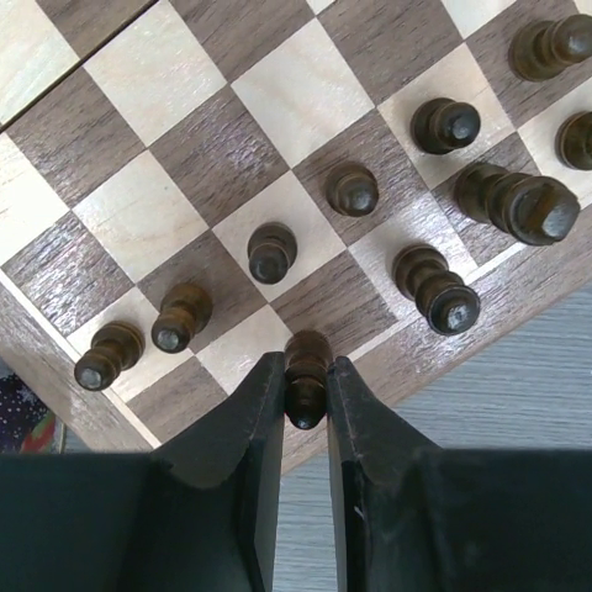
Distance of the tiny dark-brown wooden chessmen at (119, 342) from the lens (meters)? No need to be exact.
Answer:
approximately 0.16 meters
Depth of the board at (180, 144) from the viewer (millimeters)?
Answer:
approximately 157 millimeters
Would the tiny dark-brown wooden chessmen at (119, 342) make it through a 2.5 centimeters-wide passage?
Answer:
yes
